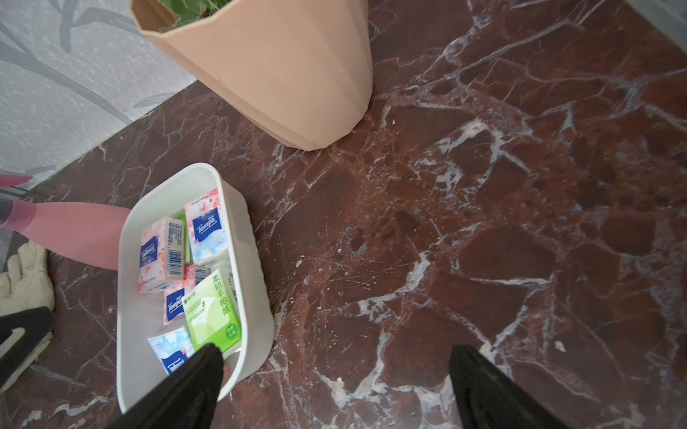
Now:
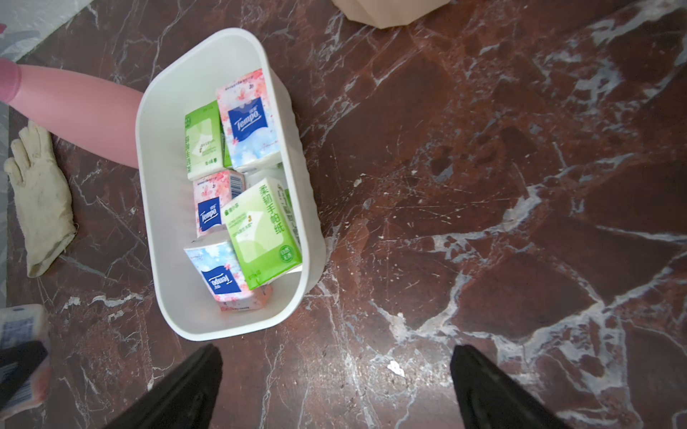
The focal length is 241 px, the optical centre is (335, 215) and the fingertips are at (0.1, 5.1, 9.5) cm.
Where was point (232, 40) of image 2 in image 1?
[197, 171]
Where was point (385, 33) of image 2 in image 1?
[312, 153]
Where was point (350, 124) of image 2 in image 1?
[291, 218]
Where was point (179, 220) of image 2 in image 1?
[149, 313]
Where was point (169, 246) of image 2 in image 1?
[136, 338]
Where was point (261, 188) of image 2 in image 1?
[214, 277]
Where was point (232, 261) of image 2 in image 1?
[188, 345]
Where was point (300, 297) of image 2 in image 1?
[241, 370]
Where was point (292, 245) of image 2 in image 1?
[236, 322]
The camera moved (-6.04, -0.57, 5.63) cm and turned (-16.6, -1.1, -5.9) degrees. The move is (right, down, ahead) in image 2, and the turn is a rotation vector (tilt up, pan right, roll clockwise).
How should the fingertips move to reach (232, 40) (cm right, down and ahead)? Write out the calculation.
Same point in image 1: (197, 171)
Lens distortion: small, but non-square pixels can throw off triangulation
Estimated depth: about 22.8 cm
Right of the camera: about -9.8 cm
Down from the camera: about -15.4 cm
Offset = (right, down, depth) - fingertips = (-9.8, -15.4, 22.8) - (0.1, 5.1, 9.5) = (-9.9, -20.5, 13.3) cm
Is that point where the fingertips would close? no
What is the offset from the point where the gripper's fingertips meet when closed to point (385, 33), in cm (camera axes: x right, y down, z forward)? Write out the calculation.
Same point in image 1: (312, 153)
Lens distortion: small
Corrected for the turn = (312, 153) rotated by (16.6, 1.1, 5.9) degrees = (325, 68)
Parallax in x = 325 - 385 = -60 px
Pixels from centre = 325 - 335 = -10 px
Depth = (focal length * move right - pixels from centre * move ahead) / parallax = (241 * (-6.04) - (-10) * 5.63) / (-60) = (-1455.64 - (-56.3)) / (-60) = -1399.34 / (-60) = 23.3 cm
Right of the camera: about 4.8 cm
Down from the camera: about -16.4 cm
Offset = (right, down, depth) - fingertips = (4.8, -16.4, 23.3) - (0.1, 5.1, 9.5) = (4.7, -21.5, 13.8) cm
Is that point where the fingertips would close? no
